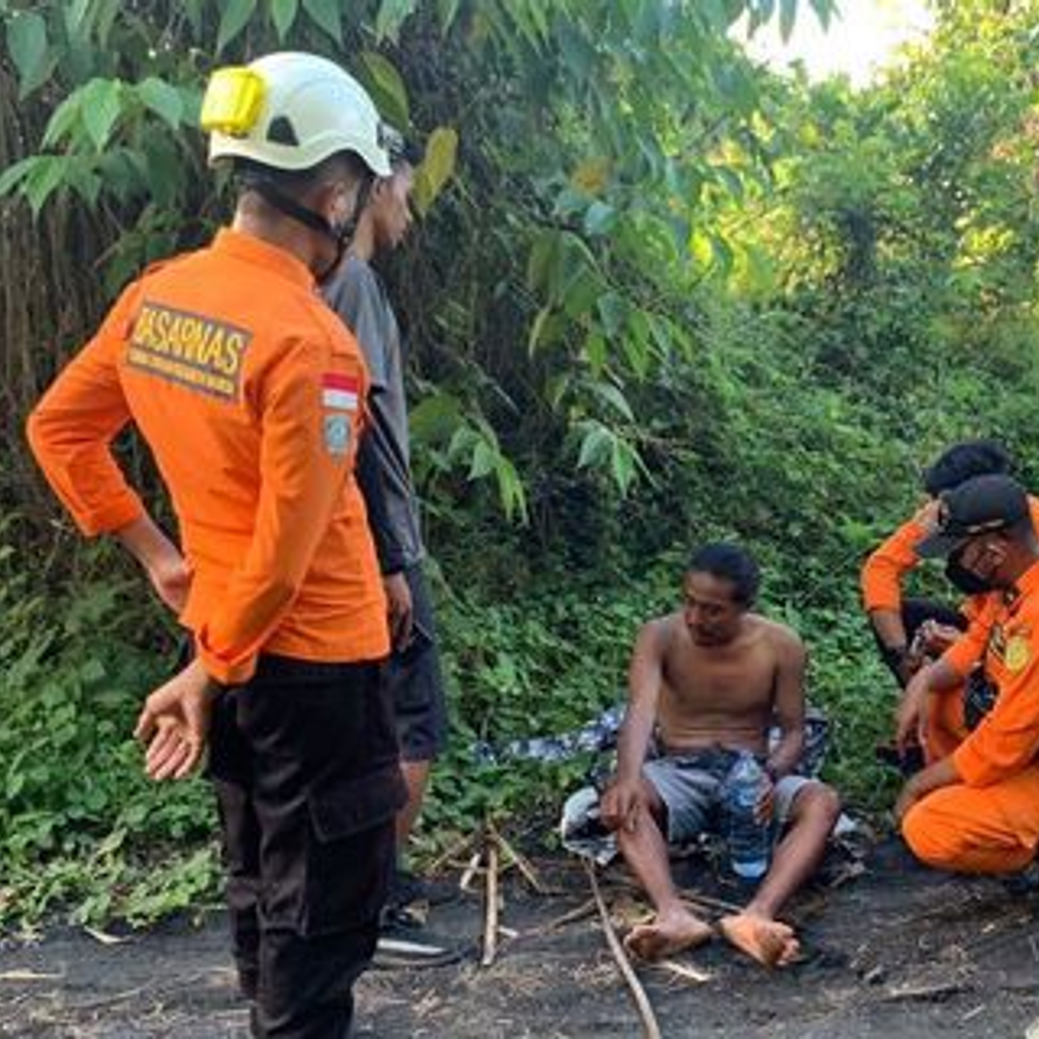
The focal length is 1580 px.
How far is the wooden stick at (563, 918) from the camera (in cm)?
403.9
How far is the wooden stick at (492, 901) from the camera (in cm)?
409.2
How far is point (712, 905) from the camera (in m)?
4.12
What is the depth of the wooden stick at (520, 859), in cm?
427.7
